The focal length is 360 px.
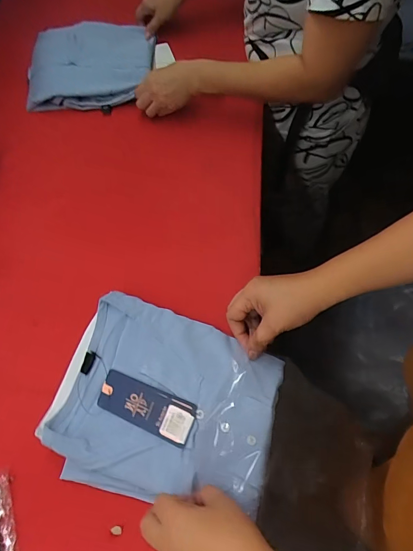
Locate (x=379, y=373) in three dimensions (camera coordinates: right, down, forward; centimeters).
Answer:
(49.1, 27.7, 103.9)

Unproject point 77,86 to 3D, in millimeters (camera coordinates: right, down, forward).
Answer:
(-252, -368, 706)

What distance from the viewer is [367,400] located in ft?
3.531

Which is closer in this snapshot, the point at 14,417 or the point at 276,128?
the point at 14,417

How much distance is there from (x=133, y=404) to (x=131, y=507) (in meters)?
0.115

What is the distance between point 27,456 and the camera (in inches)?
17.98

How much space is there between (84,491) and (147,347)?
183 mm

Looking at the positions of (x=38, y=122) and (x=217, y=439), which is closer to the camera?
(x=217, y=439)

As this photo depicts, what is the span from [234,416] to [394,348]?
0.709m

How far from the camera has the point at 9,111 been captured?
2.295ft

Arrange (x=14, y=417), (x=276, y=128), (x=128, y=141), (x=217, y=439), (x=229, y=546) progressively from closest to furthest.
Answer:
(x=229, y=546), (x=217, y=439), (x=14, y=417), (x=128, y=141), (x=276, y=128)

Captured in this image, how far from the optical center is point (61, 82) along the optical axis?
701 mm

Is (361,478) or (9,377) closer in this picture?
(9,377)

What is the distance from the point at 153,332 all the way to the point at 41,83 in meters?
0.562

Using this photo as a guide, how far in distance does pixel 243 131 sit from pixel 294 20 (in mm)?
179

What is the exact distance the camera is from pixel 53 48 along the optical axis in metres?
0.736

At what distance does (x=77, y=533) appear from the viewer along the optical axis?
422 mm

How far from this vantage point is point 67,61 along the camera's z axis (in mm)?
721

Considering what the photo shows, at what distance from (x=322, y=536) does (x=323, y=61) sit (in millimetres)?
654

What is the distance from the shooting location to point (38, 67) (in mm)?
730

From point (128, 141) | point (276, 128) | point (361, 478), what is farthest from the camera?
point (276, 128)

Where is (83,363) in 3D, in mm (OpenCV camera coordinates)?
(-154, 110, 459)

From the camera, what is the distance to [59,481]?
17.45 inches
